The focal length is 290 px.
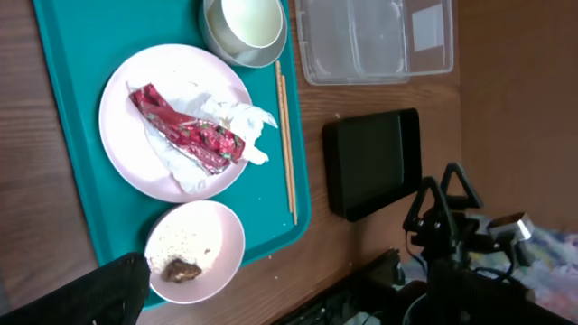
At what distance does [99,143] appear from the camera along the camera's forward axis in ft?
1.019

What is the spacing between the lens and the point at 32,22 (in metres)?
0.276

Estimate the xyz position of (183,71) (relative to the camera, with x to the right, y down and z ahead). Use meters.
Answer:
(-0.126, -0.109, 0.348)

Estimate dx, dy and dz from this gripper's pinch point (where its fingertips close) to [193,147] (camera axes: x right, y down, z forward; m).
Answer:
(-0.110, -0.052, 0.244)

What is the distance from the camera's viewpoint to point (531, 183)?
0.792 m

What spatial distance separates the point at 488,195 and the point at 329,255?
62.6cm

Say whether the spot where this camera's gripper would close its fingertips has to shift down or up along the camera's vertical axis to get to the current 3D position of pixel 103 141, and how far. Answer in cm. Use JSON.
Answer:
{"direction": "up", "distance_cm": 5.6}

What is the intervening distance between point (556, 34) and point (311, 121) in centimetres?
67.5

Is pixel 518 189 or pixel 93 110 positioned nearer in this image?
pixel 93 110

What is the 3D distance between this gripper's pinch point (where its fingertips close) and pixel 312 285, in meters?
0.466

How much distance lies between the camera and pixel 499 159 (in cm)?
83.9

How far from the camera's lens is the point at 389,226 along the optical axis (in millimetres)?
666

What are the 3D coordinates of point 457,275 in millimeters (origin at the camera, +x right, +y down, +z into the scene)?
(46, 31, 80)

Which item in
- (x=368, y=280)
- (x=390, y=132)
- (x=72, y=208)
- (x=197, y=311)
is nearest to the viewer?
(x=72, y=208)

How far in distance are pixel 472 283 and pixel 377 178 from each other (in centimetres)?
57.0

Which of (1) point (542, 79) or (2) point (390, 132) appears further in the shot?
(1) point (542, 79)

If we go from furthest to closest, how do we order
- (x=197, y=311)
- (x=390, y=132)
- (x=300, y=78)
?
(x=390, y=132), (x=300, y=78), (x=197, y=311)

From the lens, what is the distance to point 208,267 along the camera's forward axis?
37.5 cm

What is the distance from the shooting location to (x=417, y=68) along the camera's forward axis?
25.79 inches

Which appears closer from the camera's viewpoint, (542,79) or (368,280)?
(368,280)

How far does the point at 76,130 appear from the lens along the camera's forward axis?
0.293 m

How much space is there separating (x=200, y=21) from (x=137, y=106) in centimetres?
13.2

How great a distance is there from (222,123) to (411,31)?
51.7 cm

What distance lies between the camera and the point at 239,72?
41.3 cm

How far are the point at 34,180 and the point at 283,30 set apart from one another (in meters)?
0.330

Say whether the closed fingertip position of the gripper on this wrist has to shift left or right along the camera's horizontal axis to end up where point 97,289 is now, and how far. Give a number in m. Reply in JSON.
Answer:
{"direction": "left", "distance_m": 0.046}

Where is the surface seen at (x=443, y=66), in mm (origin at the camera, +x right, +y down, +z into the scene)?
(323, -203, 610)
